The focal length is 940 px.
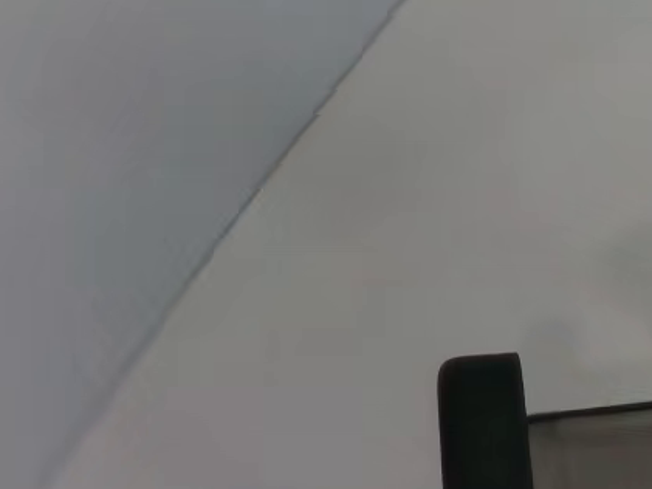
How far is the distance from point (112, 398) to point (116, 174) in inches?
4.31

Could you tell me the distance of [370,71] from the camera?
0.506 metres

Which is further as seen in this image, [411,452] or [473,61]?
[473,61]

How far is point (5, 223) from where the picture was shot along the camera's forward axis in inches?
15.17

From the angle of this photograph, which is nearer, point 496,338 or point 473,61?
point 496,338

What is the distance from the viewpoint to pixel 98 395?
44.6 cm

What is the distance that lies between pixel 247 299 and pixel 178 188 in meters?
0.063

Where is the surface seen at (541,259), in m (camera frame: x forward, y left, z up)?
(0.406, -0.090, -0.006)

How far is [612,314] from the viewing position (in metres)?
0.380

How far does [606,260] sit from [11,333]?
254mm

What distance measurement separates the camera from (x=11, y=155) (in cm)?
37.6

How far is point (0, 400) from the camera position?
16.36 inches

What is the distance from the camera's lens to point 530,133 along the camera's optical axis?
1.467ft

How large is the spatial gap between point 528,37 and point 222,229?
0.179 meters

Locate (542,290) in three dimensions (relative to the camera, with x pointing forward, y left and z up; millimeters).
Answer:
(397, -89, -19)

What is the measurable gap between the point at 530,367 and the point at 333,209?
130 millimetres

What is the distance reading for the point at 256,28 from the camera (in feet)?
1.462

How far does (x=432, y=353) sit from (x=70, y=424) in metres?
0.177

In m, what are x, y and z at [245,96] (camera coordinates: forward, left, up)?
(0.456, 0.039, 0.072)

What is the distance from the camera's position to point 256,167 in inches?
18.88
